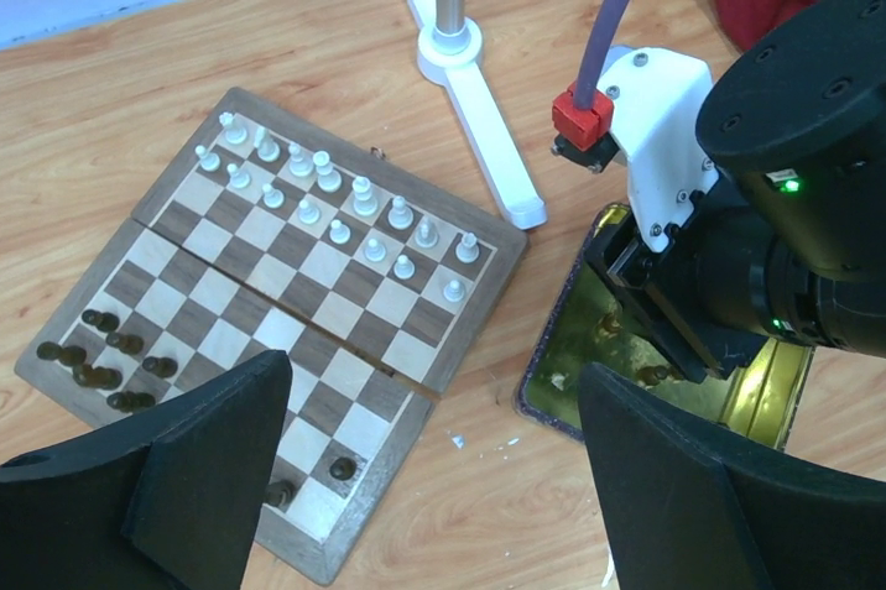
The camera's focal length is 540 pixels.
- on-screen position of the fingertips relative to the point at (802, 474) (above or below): Above.
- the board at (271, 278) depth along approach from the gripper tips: 0.19m.
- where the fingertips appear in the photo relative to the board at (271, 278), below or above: Below.
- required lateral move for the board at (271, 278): Left.
